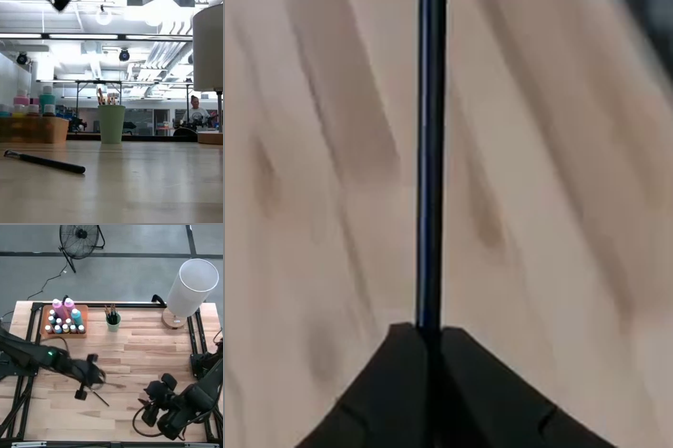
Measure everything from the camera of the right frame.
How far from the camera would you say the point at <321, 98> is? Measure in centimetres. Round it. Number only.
39
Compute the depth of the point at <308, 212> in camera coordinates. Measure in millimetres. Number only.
347
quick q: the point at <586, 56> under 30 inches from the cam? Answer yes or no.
yes
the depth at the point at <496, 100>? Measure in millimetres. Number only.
396
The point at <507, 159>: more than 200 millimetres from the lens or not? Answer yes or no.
yes
